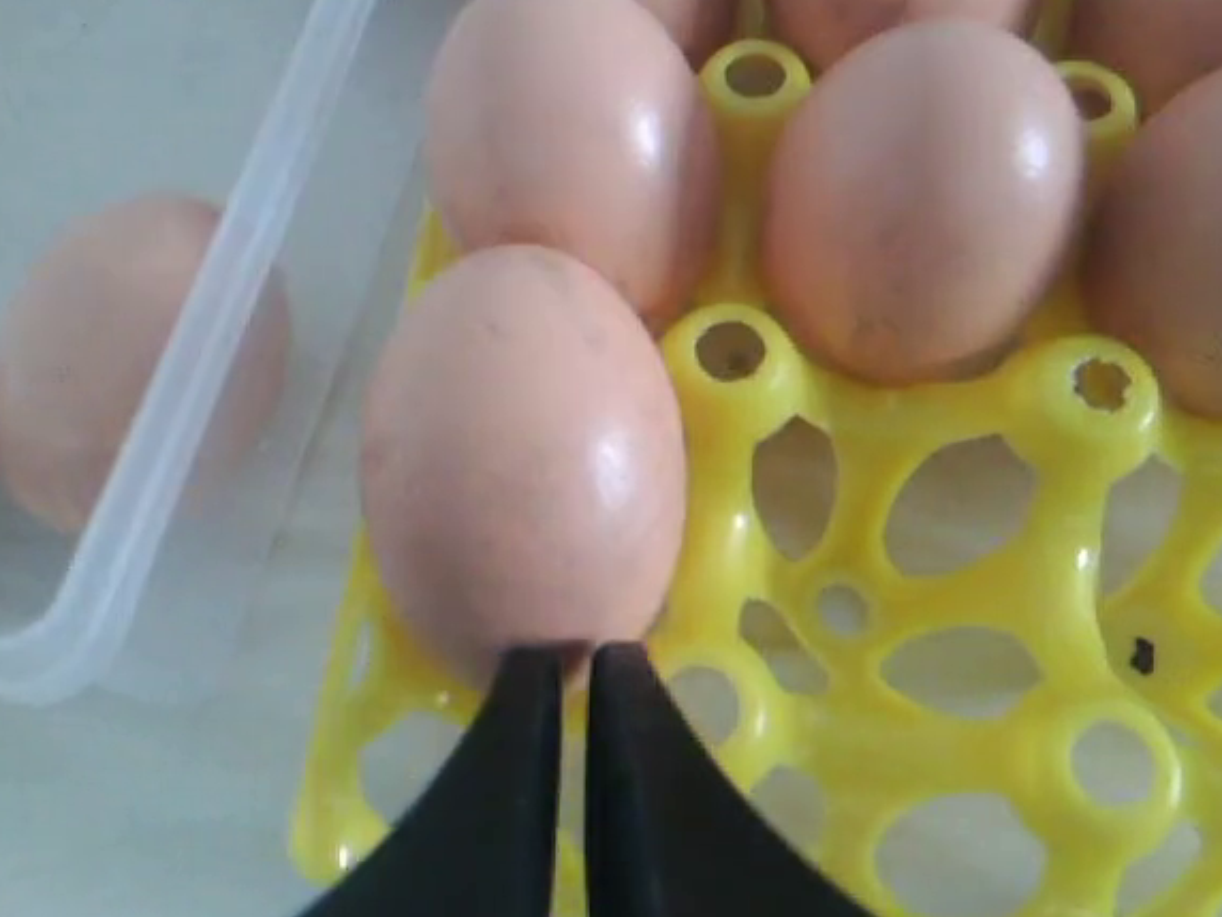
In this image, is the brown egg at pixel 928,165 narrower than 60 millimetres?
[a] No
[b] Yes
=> b
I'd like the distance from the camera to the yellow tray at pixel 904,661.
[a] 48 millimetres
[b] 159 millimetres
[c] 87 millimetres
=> b
